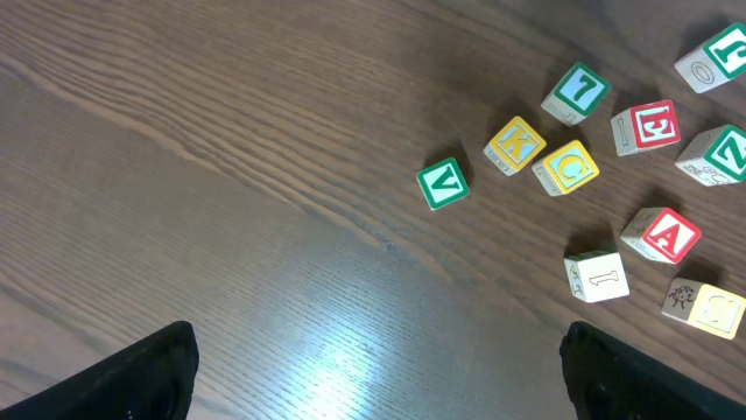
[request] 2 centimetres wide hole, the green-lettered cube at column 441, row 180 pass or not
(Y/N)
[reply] N
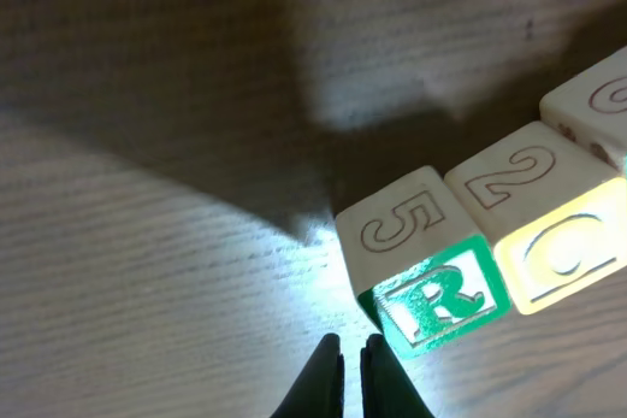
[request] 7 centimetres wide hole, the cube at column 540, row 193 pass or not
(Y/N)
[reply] Y
